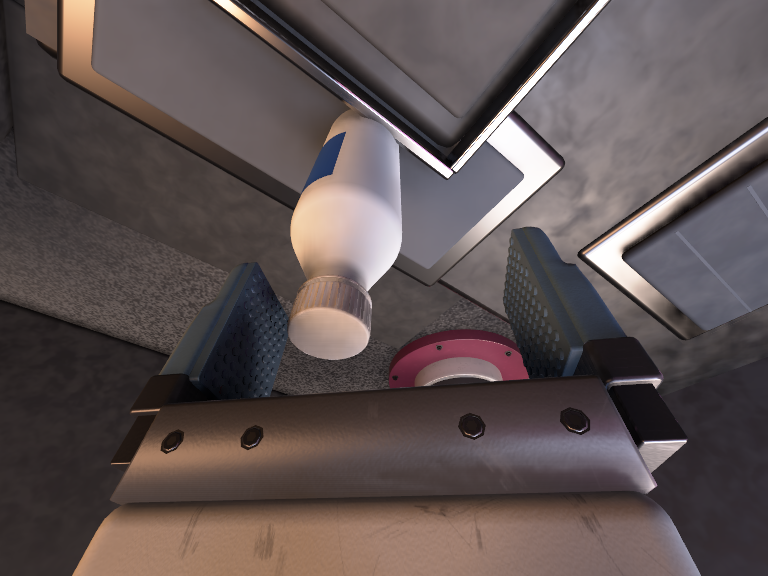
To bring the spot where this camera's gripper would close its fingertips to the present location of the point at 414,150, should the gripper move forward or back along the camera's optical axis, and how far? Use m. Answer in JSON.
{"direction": "forward", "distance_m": 0.117}

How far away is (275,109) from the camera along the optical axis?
0.260 m

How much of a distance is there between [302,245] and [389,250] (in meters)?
0.042

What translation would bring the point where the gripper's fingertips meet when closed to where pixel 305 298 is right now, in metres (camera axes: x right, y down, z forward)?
(-0.030, 0.006, -0.012)

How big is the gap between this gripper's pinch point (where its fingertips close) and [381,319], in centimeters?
96.6

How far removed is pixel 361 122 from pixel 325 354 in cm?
17.1

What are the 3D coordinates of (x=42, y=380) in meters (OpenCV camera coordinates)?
(-1.082, 0.293, 1.015)

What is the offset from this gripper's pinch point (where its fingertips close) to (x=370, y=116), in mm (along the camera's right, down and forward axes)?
(-11, -123, 102)

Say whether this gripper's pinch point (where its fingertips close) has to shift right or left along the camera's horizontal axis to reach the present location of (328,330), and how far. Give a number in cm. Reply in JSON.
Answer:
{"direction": "left", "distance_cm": 2.2}

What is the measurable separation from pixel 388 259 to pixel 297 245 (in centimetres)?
4.5

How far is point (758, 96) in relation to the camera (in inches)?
10.33

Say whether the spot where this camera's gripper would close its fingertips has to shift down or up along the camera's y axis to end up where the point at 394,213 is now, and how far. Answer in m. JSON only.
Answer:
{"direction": "up", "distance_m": 0.036}

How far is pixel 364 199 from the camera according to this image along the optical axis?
0.151 m

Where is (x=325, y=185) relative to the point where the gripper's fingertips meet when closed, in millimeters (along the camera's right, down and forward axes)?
(-29, -47, 24)

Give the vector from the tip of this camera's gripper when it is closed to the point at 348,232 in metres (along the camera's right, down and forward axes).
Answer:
(-0.017, -0.023, 0.011)

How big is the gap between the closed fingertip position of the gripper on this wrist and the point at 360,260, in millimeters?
18

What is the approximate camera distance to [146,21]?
0.224 m

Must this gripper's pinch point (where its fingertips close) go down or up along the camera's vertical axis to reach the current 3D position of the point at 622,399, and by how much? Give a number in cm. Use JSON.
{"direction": "down", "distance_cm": 2.5}

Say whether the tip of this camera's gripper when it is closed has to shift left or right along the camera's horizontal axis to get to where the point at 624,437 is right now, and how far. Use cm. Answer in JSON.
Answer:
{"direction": "right", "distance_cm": 3.9}

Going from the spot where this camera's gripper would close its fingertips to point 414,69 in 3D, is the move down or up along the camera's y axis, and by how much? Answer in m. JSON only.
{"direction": "up", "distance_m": 0.150}
